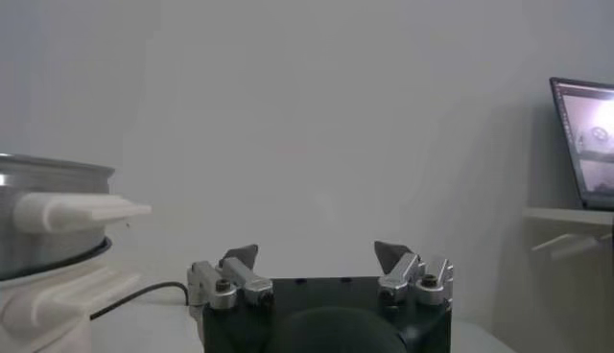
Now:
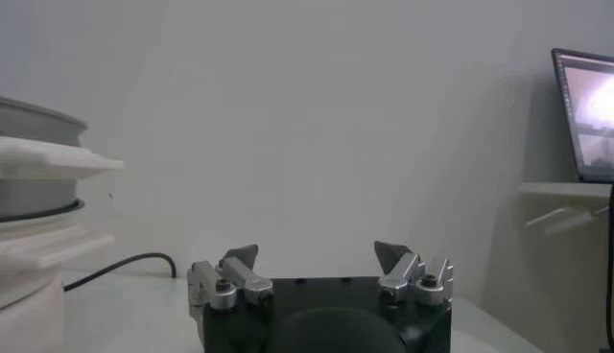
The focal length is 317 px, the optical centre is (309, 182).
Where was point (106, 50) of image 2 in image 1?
[126, 89]
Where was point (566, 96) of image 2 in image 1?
[566, 123]
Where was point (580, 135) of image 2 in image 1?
[582, 162]
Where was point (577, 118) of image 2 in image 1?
[577, 145]
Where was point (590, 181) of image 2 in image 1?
[593, 208]
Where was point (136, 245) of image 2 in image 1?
[152, 273]
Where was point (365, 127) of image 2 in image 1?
[370, 156]
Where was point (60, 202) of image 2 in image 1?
[92, 245]
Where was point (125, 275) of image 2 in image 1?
[140, 303]
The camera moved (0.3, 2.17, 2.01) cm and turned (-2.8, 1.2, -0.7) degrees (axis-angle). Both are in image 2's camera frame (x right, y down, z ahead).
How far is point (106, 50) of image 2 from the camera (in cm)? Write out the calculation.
In image 1: (126, 89)
Lens distortion: small
With the camera's turn undone = (126, 89) rotated by (2.8, -1.2, 0.7) degrees = (115, 68)
Disparity in y = 68 - 50 = 18 px
Pixels from centre = 68 - 182 = -114 px
Depth = (focal length · move down - pixels from centre · move ahead) / disparity = (317 · 2.17 - (-114) · 2.01) / 18 = (687.89 - (-229.14)) / 18 = 917.03 / 18 = 50.9 cm
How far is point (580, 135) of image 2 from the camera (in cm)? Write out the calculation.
In image 1: (582, 162)
Lens distortion: small
With the camera's turn undone = (582, 162) rotated by (2.8, -1.2, 0.7) degrees = (572, 150)
Disparity in y = 150 - 135 = 15 px
Pixels from centre = 150 - 182 = -32 px
Depth = (focal length · move down - pixels from centre · move ahead) / disparity = (317 · 2.17 - (-32) · 2.01) / 15 = (687.89 - (-64.32)) / 15 = 752.21 / 15 = 50.1 cm
